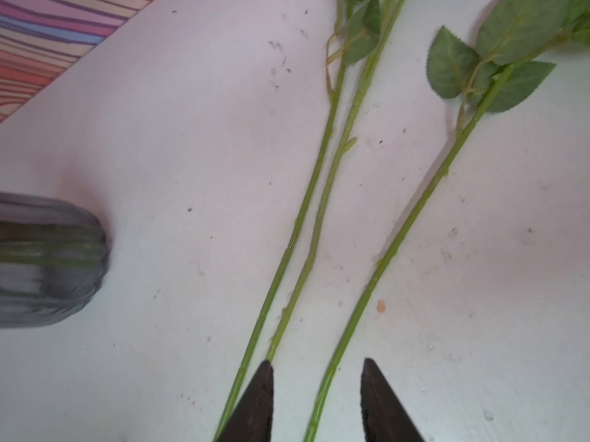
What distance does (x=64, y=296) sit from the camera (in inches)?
8.93

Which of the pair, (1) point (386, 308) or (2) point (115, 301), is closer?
(1) point (386, 308)

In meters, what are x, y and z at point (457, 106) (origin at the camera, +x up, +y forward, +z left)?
(0.074, 0.177, -0.113)

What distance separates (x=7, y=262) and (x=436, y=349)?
0.287 meters

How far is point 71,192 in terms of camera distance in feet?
0.974

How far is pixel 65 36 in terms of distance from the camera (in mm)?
352

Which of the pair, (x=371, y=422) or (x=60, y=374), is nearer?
(x=371, y=422)

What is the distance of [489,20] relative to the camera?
168 mm

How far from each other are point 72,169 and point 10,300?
0.152 m

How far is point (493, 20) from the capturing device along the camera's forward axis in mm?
167

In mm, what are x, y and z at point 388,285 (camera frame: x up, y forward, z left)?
(-40, 170, -61)

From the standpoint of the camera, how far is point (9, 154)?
13.86 inches

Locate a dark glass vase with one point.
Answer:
[25,257]

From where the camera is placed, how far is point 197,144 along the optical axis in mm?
250

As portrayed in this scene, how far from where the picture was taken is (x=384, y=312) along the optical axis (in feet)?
0.549

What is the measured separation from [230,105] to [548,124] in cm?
23.8

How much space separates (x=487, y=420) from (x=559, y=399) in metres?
0.037

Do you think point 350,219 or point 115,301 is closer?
point 350,219
